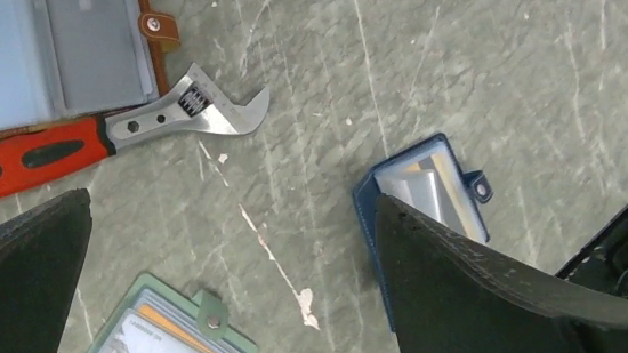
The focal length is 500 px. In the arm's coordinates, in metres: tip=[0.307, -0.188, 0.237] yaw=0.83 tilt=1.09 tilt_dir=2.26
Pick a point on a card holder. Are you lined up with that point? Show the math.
Card holder: pixel (157, 22)
Where the gripper would land, going straight down: (159, 221)
Offset right in the image ≈ -0.012 m
Offset up in the image ≈ 0.136 m
Image right, in the arm's axes = (cos(yaw), sin(yaw)) = (cos(0.83), sin(0.83)) = (0.675, 0.738)
Image up, in the arm's axes = (-sin(yaw), cos(yaw)) = (-0.738, 0.675)
Move = offset right * image right + offset up * image up = -0.012 * (0.675, 0.738) + 0.136 * (-0.738, 0.675) = (-0.108, 0.083) m
New position = tip + move = (0.307, -0.188) + (-0.108, 0.083) = (0.199, -0.105) m
Distance to move = sqrt((-0.108)^2 + 0.083^2) = 0.136 m
Lined up (within 0.02 m)? 0.136 >= 0.02, so no
